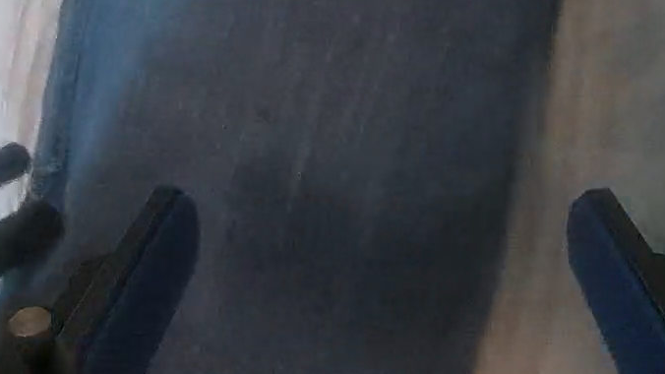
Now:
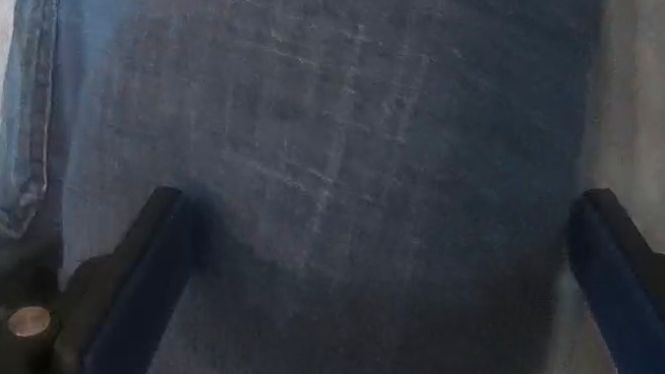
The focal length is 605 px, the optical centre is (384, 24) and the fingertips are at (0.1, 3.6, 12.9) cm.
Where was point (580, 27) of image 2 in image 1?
[511, 59]
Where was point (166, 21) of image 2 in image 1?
[177, 39]
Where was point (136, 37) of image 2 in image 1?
[151, 51]
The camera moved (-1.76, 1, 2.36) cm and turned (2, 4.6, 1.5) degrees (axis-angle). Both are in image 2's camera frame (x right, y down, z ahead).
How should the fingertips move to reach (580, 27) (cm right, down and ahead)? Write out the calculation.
Match in image 1: (511, 59)
Lens distortion: small
With the camera's turn undone = (511, 59) rotated by (-2, -4.6, -1.5) degrees = (462, 77)
Parallax in x = 462 - 580 = -118 px
Pixels from centre = 462 - 384 = 78 px
Depth = (focal length · move right - pixels from centre · move ahead) / parallax = (605 · (-1.76) - 78 · 2.36) / (-118) = (-1064.8 - 184.08) / (-118) = -1248.88 / (-118) = 10.6 cm
Right of the camera = (x - centre x) · depth / focal length = (580 - 384) · 10.6 / 605 = 3.4 cm
Down from the camera = (y - centre y) · depth / focal length = (27 - 24) · 10.6 / 605 = 0.1 cm
Offset = (right, down, depth) - fingertips = (3.4, 0.1, 10.6) - (0.1, 3.6, 12.9) = (3.3, -3.5, -2.3) cm
Would closing now pinch that exact spot? no
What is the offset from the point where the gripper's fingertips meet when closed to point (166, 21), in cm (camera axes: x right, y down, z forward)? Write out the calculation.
Match in image 1: (177, 39)
Lens distortion: small
With the camera's turn undone = (177, 39) rotated by (-2, -4.6, -1.5) degrees = (121, 67)
Parallax in y = 67 - 21 = 46 px
Pixels from centre = 67 - 24 = 43 px
Depth = (focal length · move down - pixels from centre · move ahead) / parallax = (605 · 1 - 43 · 2.36) / 46 = (605 - 101.48) / 46 = 503.52 / 46 = 10.9 cm
Right of the camera = (x - centre x) · depth / focal length = (166 - 384) · 10.9 / 605 = -3.9 cm
Down from the camera = (y - centre y) · depth / focal length = (21 - 24) · 10.9 / 605 = -0.1 cm
Offset = (right, down, depth) - fingertips = (-3.9, -0.1, 10.9) - (0.1, 3.6, 12.9) = (-4.0, -3.7, -2.0) cm
Would closing now pinch that exact spot? no
